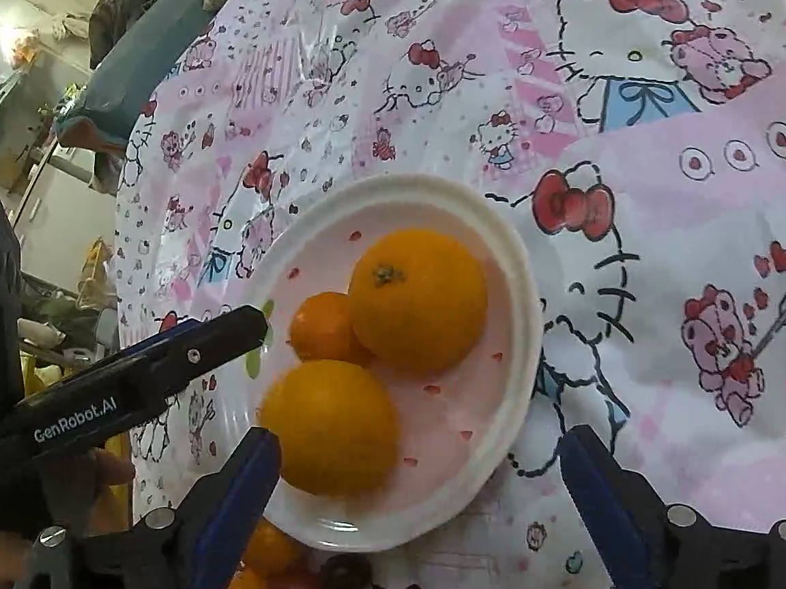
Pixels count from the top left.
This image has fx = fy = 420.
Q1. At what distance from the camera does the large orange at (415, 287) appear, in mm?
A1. 165 mm

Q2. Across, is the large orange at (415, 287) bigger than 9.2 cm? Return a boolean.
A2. False

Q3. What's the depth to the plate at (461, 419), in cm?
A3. 18.3 cm

